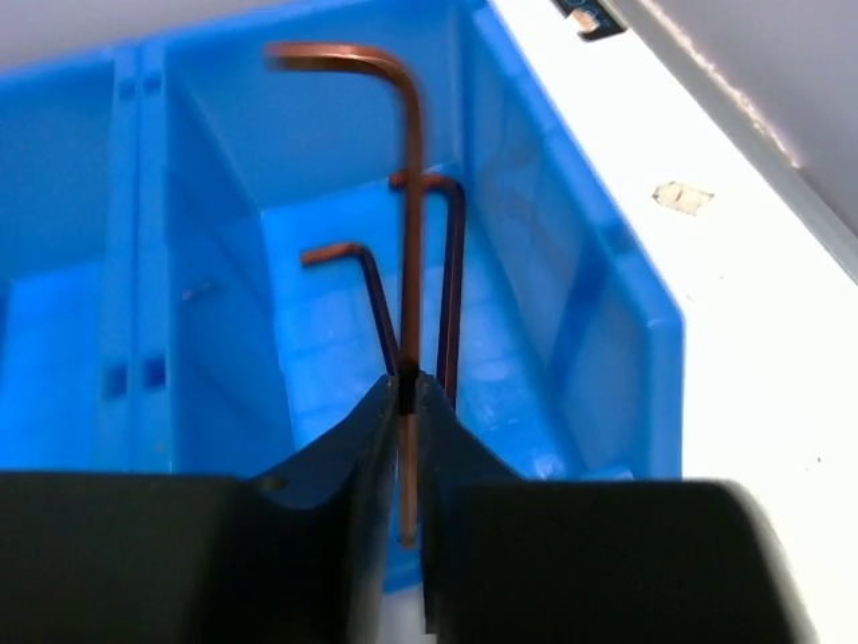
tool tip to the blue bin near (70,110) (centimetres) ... 21.6
